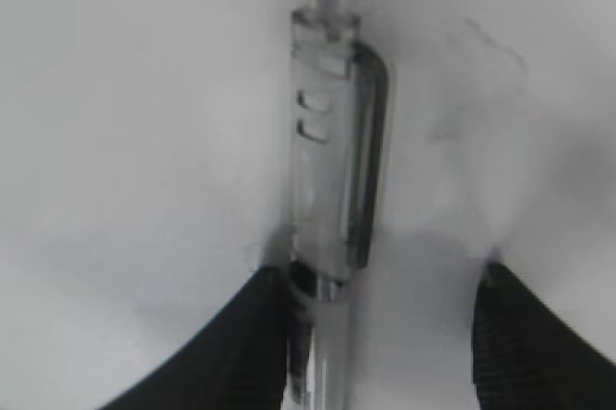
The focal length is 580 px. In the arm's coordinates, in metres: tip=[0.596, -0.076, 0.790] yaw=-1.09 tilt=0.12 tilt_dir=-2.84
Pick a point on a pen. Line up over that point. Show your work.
Pen: pixel (330, 245)
Spot straight below the gripper: (376, 284)
Offset right in the picture ≈ -0.009 m
Offset up in the picture ≈ 0.018 m
Picture right, in the arm's axes = (cos(yaw), sin(yaw)) = (cos(-1.09), sin(-1.09)) = (0.462, -0.887)
Picture up, in the arm's axes = (-sin(yaw), cos(yaw)) = (0.887, 0.462)
Move = offset right × picture right + offset up × picture up = -0.009 × (0.462, -0.887) + 0.018 × (0.887, 0.462) = (0.012, 0.016) m
New position = tip + move = (0.596, -0.076) + (0.012, 0.016) = (0.608, -0.060) m
Length of the move = √(0.012² + 0.016²) = 0.02000 m
Lined up before the move (within 0.02 m)? 0.02000 ≥ 0.02, so no
